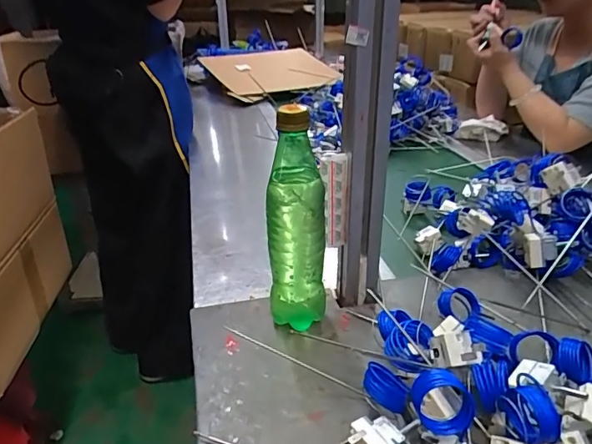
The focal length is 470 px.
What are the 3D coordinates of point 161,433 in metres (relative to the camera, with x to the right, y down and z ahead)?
(-0.426, 0.670, 1.482)

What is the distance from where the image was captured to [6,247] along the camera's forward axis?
36.22 inches

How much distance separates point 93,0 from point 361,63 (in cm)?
69.8

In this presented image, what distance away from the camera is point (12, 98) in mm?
1254

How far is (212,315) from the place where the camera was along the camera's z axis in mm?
548

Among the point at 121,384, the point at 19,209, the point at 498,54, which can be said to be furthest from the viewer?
the point at 121,384

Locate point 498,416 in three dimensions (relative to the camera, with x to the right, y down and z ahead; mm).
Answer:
(164, 157, 379)

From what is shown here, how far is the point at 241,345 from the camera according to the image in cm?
50.1

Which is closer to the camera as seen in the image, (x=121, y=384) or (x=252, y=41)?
(x=121, y=384)

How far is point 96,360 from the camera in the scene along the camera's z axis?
1.60 metres

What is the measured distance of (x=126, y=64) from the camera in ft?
3.34

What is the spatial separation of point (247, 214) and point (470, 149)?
85.8cm

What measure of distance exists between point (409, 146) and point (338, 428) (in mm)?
815

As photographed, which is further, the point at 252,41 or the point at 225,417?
the point at 252,41

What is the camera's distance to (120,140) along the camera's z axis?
111.0cm

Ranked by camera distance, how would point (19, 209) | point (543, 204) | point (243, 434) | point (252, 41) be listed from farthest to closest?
point (252, 41), point (19, 209), point (543, 204), point (243, 434)

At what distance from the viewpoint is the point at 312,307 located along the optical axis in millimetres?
515

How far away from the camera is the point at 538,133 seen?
106.9cm

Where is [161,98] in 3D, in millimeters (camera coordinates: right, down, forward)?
(-309, -285, 1074)

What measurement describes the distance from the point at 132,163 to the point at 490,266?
84.8 centimetres

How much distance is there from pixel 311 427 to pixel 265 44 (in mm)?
1829

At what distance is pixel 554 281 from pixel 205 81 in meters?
1.45

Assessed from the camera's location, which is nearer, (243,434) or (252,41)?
(243,434)
